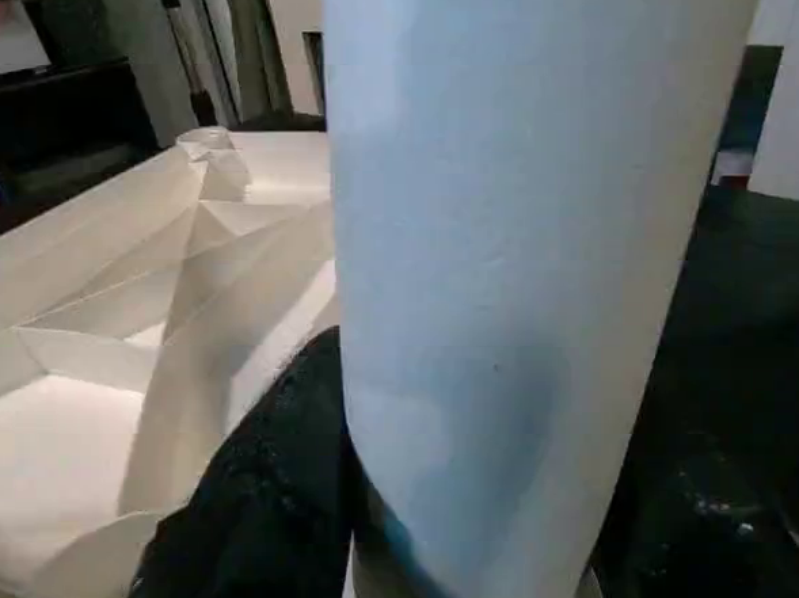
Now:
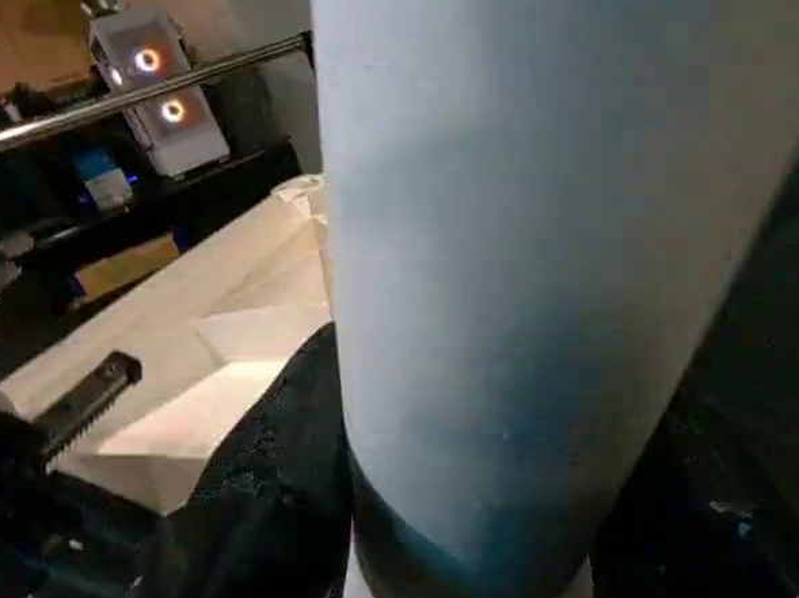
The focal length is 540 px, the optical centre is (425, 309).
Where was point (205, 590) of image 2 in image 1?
on the gripper
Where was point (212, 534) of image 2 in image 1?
on the gripper
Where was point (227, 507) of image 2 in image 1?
on the gripper
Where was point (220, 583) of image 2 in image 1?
on the gripper
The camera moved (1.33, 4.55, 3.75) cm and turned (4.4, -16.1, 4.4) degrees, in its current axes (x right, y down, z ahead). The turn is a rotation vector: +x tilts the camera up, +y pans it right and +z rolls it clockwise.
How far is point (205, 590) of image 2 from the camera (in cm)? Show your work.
Same point in image 1: it moves with the camera, so can't triangulate
Depth ≈ 4.9 cm
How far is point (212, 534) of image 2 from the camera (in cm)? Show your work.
Same point in image 1: it moves with the camera, so can't triangulate
Depth ≈ 5.2 cm
